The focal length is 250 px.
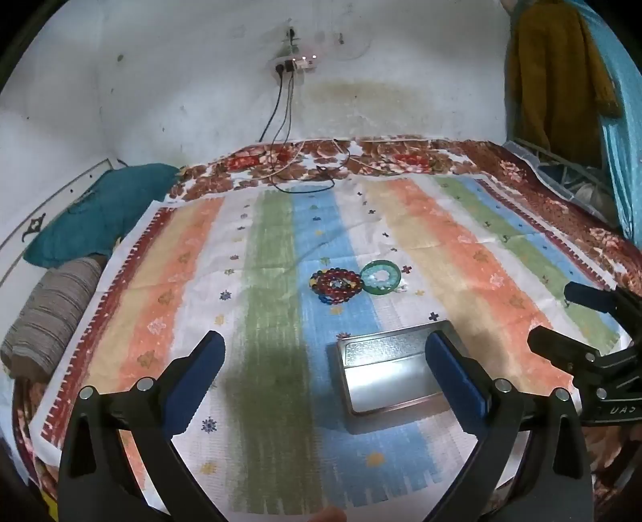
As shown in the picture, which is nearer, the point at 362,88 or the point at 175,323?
the point at 175,323

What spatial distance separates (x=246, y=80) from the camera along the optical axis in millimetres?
778

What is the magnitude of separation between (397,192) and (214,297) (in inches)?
23.33

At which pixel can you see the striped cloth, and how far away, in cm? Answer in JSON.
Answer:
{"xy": [200, 281], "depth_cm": 43.9}

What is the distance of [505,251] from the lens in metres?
0.476

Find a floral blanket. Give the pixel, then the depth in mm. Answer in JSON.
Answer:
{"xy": [401, 156], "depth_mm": 913}

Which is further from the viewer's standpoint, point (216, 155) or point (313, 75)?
point (216, 155)

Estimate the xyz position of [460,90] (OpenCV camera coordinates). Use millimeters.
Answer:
(678, -872, 866)

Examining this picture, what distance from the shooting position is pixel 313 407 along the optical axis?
0.255 metres

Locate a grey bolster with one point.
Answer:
[52,312]

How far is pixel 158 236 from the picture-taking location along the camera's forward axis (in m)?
0.595

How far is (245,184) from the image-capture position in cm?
81.3

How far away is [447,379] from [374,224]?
1.657 ft

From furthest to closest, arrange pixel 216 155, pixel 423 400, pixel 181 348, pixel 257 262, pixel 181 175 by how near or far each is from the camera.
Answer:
1. pixel 216 155
2. pixel 181 175
3. pixel 257 262
4. pixel 181 348
5. pixel 423 400

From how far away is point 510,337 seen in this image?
0.987 ft

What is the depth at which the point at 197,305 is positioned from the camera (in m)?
0.391

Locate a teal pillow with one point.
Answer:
(100, 213)

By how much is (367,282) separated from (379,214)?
0.824 ft

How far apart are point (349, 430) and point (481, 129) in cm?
144.3

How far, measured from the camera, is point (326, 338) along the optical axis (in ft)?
1.113

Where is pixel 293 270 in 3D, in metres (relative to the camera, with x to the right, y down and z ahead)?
(-0.059, 0.010, 0.463)
